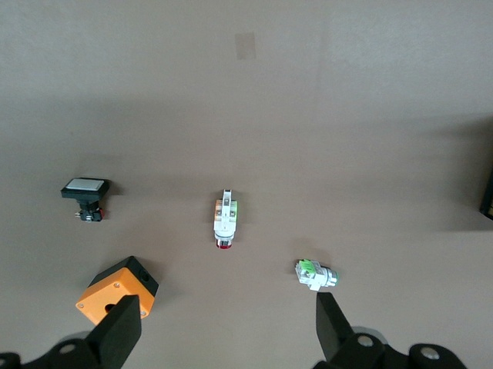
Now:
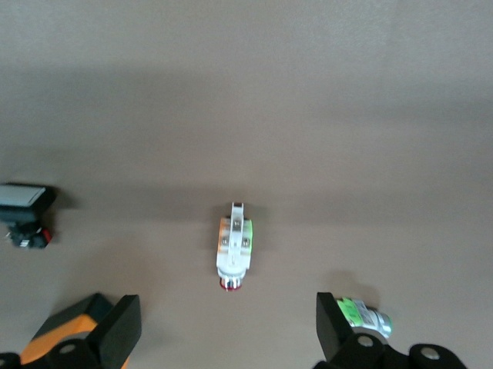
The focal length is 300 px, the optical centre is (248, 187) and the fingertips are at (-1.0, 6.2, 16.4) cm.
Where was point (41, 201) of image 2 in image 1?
[103, 188]
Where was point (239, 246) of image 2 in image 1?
[228, 216]
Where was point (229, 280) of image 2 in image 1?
[222, 241]
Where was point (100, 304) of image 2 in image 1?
[134, 263]
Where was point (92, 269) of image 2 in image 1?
[129, 238]
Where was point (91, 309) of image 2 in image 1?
[128, 265]
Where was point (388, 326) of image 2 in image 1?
[335, 278]
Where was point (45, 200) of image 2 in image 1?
[104, 188]
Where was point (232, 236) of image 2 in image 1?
[223, 209]
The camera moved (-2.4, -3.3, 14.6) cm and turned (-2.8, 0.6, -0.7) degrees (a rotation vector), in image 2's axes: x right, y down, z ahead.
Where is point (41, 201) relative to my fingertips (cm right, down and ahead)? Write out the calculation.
Match in image 1: (103, 188)
Lens distortion: small
Corrected for the turn = (103, 188) rotated by (2.8, -0.6, 0.7) degrees = (99, 171)
Shift in x = 99 - 41 = 58 px
Pixels from centre = 99 - 248 = -149 px
Depth = (focal length * move right - pixels from centre * move ahead) / shift = (300 * (-2.4) - (-149) * 14.6) / 58 = (-720 - (-2175.4)) / 58 = 1455.4 / 58 = 25.1 cm
Right of the camera ≈ -17.5 cm
Down from the camera ≈ 1.1 cm
From the fingertips = (right, down, depth) - fingertips = (-17.5, 1.1, 25.1) - (-1.0, 6.2, 16.4) = (-16.5, -5.1, 8.7) cm
Would the fingertips close on that exact spot? no
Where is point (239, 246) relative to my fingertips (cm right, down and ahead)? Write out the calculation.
Match in image 1: (228, 216)
Lens distortion: small
Corrected for the turn = (228, 216) rotated by (2.8, -0.6, 0.7) degrees = (225, 201)
Shift in y = 201 - 246 = -45 px
Pixels from centre = 201 - 187 = 14 px
Depth = (focal length * move down - pixels from centre * move ahead) / shift = (300 * (-3.3) - 14 * 14.6) / (-45) = (-990 - 204.4) / (-45) = -1194.4 / (-45) = 26.5 cm
Right of the camera = (x - centre x) * depth / focal length = (239 - 248) * 26.5 / 300 = -0.8 cm
Down from the camera = (y - centre y) * depth / focal length = (246 - 187) * 26.5 / 300 = 5.2 cm
From the fingertips = (right, down, depth) - fingertips = (-0.8, 5.2, 26.5) - (-1.0, 6.2, 16.4) = (0.2, -1.0, 10.1) cm
Would the fingertips close on that exact spot? no
